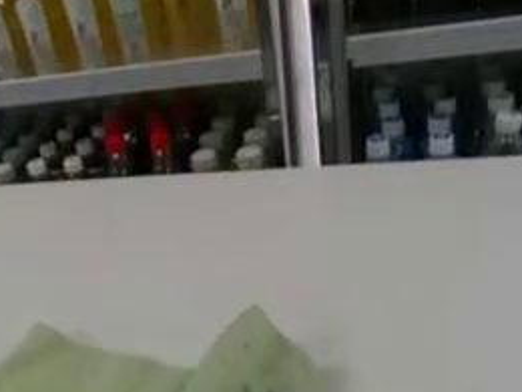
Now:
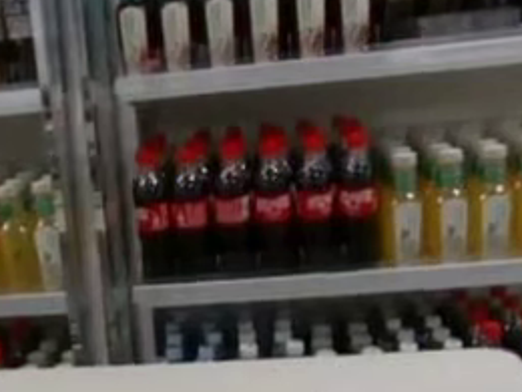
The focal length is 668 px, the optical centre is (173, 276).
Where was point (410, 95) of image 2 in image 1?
out of view
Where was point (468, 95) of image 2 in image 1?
out of view
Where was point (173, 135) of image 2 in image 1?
out of view
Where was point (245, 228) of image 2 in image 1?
out of view
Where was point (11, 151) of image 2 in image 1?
out of view
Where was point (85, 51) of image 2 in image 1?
out of view
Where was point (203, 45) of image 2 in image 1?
out of view
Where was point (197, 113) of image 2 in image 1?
out of view
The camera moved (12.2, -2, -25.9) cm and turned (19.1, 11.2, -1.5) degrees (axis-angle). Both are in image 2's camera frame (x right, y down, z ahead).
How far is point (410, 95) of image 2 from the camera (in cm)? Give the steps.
Match in image 1: out of view, so can't triangulate
Estimated depth ≈ 136.3 cm
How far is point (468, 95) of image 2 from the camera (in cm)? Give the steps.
Match in image 1: out of view, so can't triangulate
Estimated depth ≈ 135.7 cm
